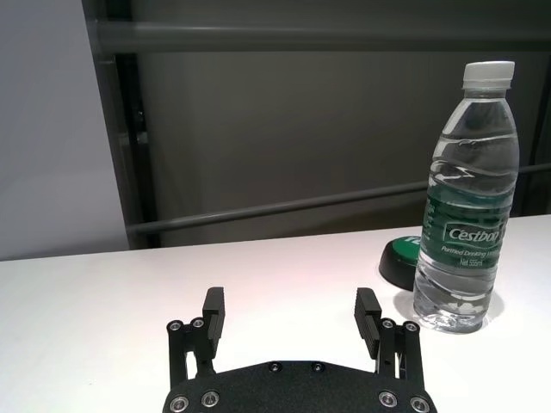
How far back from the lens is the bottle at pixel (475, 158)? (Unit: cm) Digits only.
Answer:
25.1
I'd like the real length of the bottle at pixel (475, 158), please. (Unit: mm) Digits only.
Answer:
222
